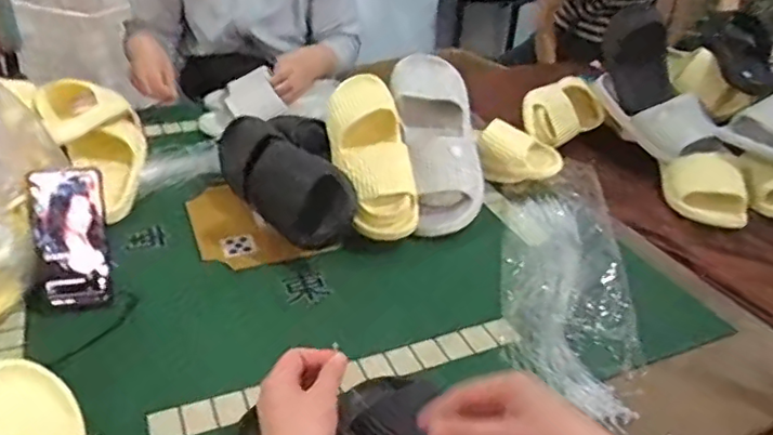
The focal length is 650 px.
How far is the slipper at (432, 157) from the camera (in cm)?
95.0
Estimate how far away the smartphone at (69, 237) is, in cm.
72.4
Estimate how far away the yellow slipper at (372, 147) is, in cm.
88.7
